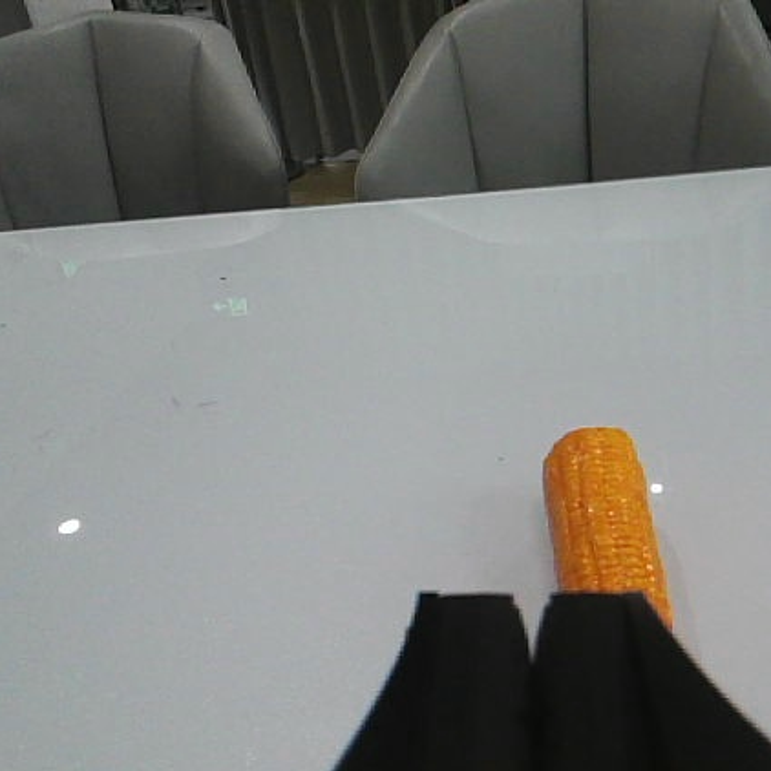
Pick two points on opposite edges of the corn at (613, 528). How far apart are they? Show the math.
True span ≈ 3.9 cm
Edges: (552, 540), (653, 522)
Span in the image = √((653 − 552)² + (540 − 522)²) = 103 px
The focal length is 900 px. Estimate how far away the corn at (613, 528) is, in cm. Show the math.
Depth = focal length × true span / span in the image = 900 × 3.9 / 103 = 34.1 cm
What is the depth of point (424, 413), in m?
0.51
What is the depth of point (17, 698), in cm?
34.9
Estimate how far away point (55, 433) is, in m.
0.53
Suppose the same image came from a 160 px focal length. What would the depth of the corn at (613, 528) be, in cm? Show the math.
Depth = focal length × true span / span in the image = 160 × 3.9 / 103 = 6.1 cm
